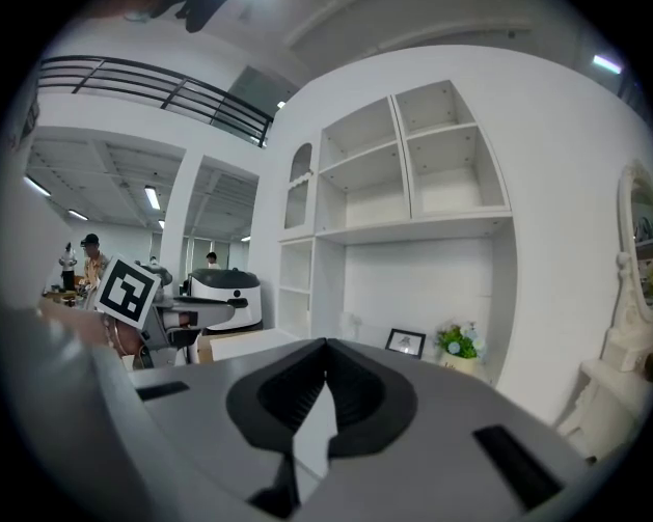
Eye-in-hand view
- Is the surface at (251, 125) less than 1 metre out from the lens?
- No.
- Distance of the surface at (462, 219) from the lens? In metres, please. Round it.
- 0.34 metres.
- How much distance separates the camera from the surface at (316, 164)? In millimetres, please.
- 716 millimetres.
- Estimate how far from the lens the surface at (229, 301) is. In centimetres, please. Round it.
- 97 centimetres.
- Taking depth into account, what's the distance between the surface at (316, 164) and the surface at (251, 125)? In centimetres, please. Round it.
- 241 centimetres.
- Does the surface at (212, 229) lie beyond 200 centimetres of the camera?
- Yes.
